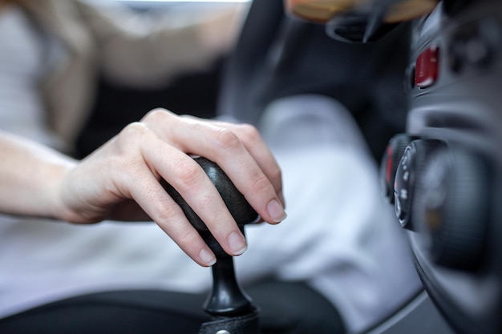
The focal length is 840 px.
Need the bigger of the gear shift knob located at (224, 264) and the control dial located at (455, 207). Of the gear shift knob located at (224, 264) and the control dial located at (455, 207), the object with the longer maximum extent is the gear shift knob.
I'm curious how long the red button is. The span of the red button along its longest direction is 25 millimetres.
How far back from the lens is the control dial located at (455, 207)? The control dial located at (455, 207) sits 374 millimetres from the camera.
